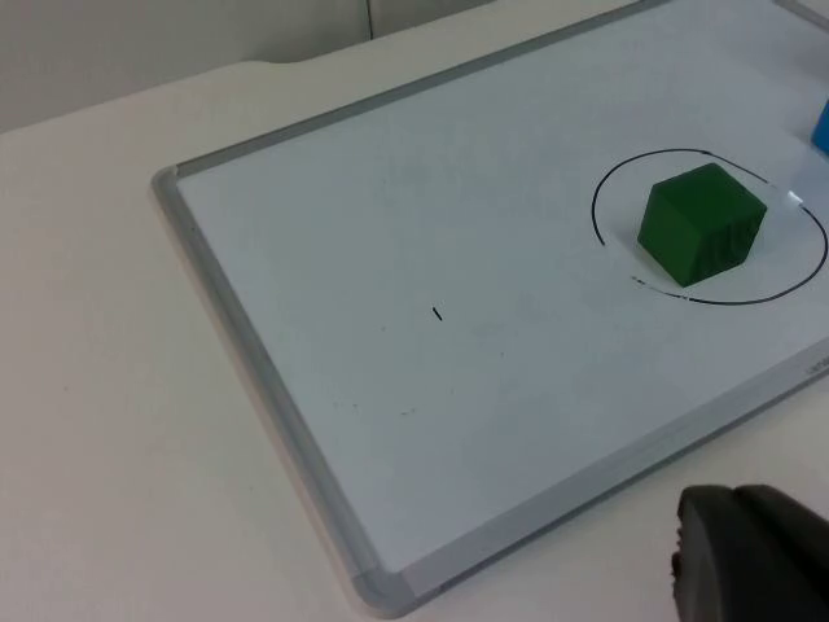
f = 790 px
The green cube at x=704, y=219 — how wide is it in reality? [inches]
3.0 inches
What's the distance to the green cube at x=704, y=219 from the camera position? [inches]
18.8 inches
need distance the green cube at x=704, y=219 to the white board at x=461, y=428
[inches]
7.6 inches
